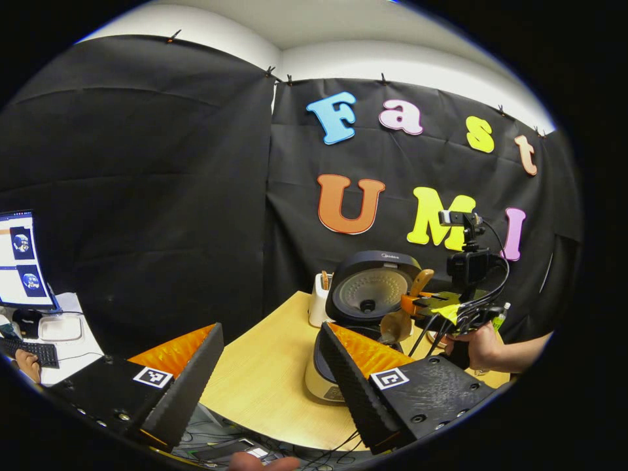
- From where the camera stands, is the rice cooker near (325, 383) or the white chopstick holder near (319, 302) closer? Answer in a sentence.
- Looking at the rice cooker near (325, 383) and the white chopstick holder near (319, 302), the camera sits closer to the rice cooker.
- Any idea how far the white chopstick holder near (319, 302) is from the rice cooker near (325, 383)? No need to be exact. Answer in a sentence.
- Measured in 3D, the distance from the white chopstick holder near (319, 302) to the rice cooker near (325, 383) is 0.37 metres.
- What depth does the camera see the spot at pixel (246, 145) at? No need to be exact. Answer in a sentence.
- Relative to the camera, the spot at pixel (246, 145) sits at a depth of 0.85 metres.
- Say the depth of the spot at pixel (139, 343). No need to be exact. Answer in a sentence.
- The spot at pixel (139, 343) lies at roughly 0.52 metres from the camera.
